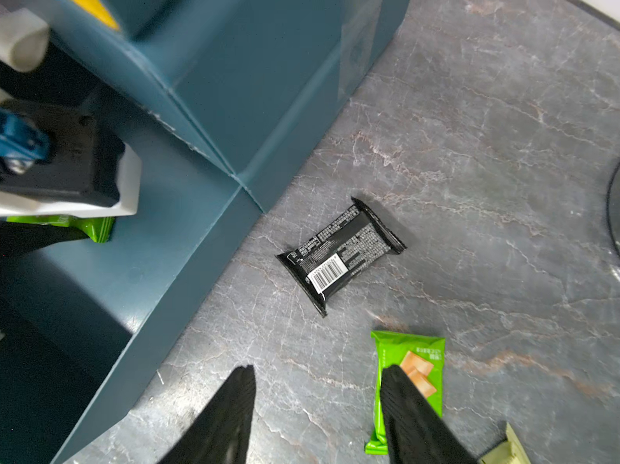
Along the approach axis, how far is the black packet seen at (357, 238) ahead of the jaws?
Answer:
104 millimeters.
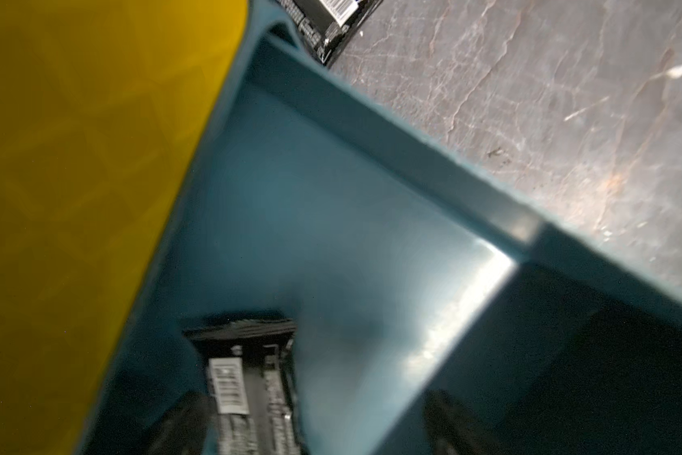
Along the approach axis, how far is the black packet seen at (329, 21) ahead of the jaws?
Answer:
153 millimeters.
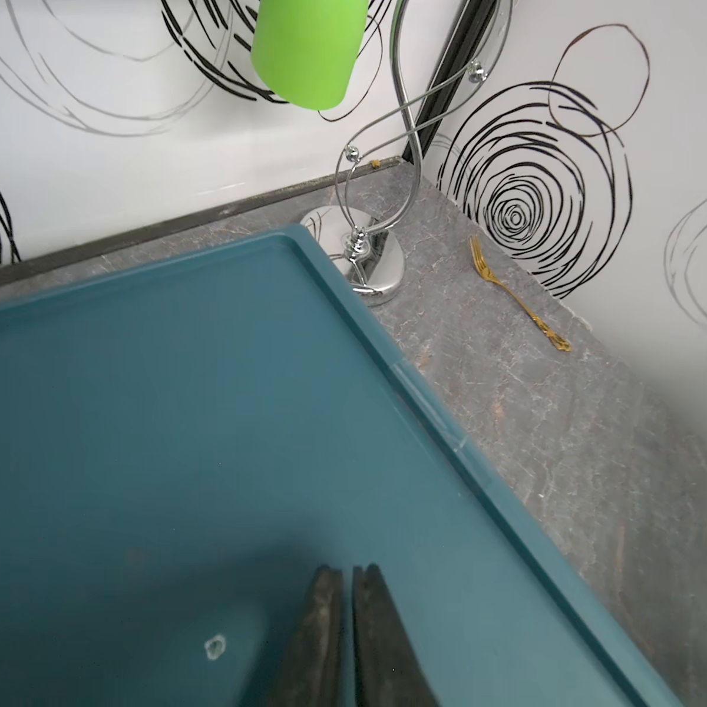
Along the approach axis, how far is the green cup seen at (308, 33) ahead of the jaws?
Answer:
289 millimeters.
